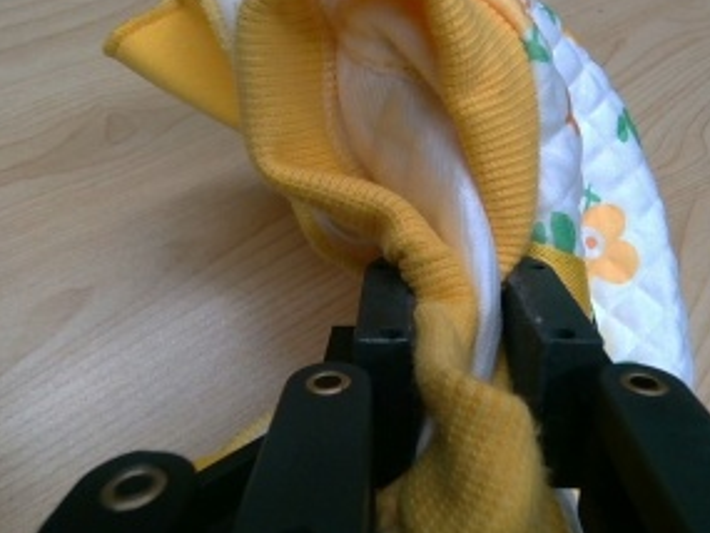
In terms of distance to the camera, between the spot at pixel (61, 399) and the spot at pixel (651, 68) the larger belongs to the spot at pixel (651, 68).
In terms of distance to the camera, between the flowered quilting at (609, 217) and the spot at pixel (382, 290) the larger belongs to the flowered quilting at (609, 217).
In terms of distance to the camera, between the spot at pixel (302, 459) and the spot at pixel (399, 409) the larger belongs to the spot at pixel (399, 409).
In terms of distance to the camera, between the spot at pixel (504, 267) and the spot at pixel (305, 245) the larger belongs to the spot at pixel (305, 245).
Taking depth into account, the flowered quilting at (609, 217) and the spot at pixel (651, 68) are 21.2 cm apart.
The spot at pixel (61, 399) and the spot at pixel (399, 409) sit about 13.1 cm from each other.
